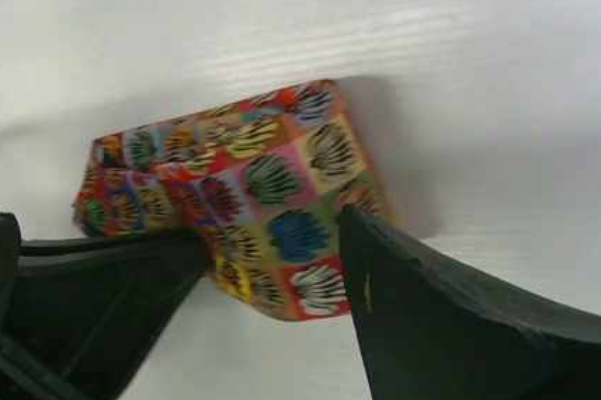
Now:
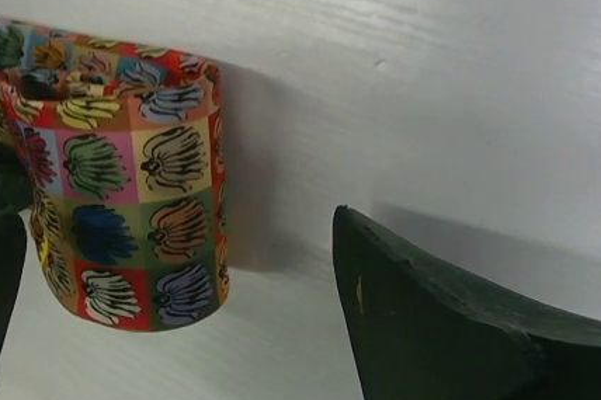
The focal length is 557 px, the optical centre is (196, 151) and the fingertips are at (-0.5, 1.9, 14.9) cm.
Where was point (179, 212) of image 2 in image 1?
[352, 193]
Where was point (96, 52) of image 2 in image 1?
[218, 119]
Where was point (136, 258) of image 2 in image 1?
[332, 245]
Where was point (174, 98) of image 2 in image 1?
[315, 103]
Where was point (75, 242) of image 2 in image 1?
[276, 253]
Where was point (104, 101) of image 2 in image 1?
[264, 126]
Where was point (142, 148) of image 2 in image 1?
[305, 150]
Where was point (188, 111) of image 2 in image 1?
[328, 110]
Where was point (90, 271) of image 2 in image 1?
[297, 273]
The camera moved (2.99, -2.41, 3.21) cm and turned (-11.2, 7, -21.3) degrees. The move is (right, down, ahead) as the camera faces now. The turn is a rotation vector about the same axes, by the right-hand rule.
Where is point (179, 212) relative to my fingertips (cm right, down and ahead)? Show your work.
Same point in image 1: (352, 193)
Lens distortion: small
With the camera's turn undone = (352, 193) rotated by (11.2, -7, 21.3) degrees = (276, 127)
Shift in x = 276 - 179 = 97 px
Pixels from centre = 276 - 196 = 80 px
Depth = (focal length * move right - pixels from centre * move ahead) / shift = (557 * 2.99 - 80 * 3.21) / 97 = (1665.43 - 256.8) / 97 = 1408.63 / 97 = 14.5 cm
Right of the camera = (x - centre x) * depth / focal length = (179 - 196) * 14.5 / 557 = -0.4 cm
Down from the camera = (y - centre y) * depth / focal length = (212 - 151) * 14.5 / 557 = 1.6 cm
Offset = (right, down, depth) - fingertips = (-0.4, 1.6, 14.5) - (-0.5, 1.9, 14.9) = (0.1, -0.3, -0.4) cm
Between the fingers? yes
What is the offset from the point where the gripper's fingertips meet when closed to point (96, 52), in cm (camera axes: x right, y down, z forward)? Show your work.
Same point in image 1: (218, 119)
Lens distortion: small
With the camera's turn undone = (218, 119) rotated by (11.2, -7, 21.3) degrees = (182, 7)
Shift in x = 182 - 96 = 86 px
Pixels from centre = 182 - 196 = -14 px
Depth = (focal length * move right - pixels from centre * move ahead) / shift = (557 * 2.99 - (-14) * 3.21) / 86 = (1665.43 - (-44.94)) / 86 = 1710.37 / 86 = 19.9 cm
Right of the camera = (x - centre x) * depth / focal length = (96 - 196) * 19.9 / 557 = -3.6 cm
Down from the camera = (y - centre y) * depth / focal length = (52 - 151) * 19.9 / 557 = -3.5 cm
Offset = (right, down, depth) - fingertips = (-3.6, -3.5, 19.9) - (-0.5, 1.9, 14.9) = (-3.1, -5.4, 5.0) cm
Between the fingers? no
